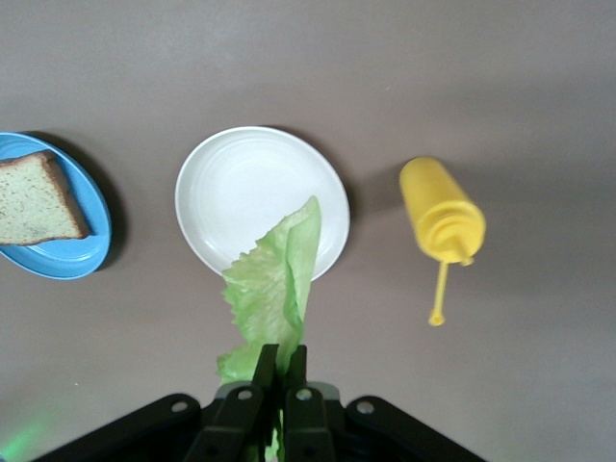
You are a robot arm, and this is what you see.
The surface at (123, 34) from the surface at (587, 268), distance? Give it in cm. 55.6 centimeters
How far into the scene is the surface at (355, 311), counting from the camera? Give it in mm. 486 millimeters
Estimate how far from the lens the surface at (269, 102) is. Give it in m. 0.386 meters
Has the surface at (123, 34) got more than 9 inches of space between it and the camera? Yes
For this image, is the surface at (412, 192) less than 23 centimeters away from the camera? No
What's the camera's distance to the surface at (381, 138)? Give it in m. 0.383 meters
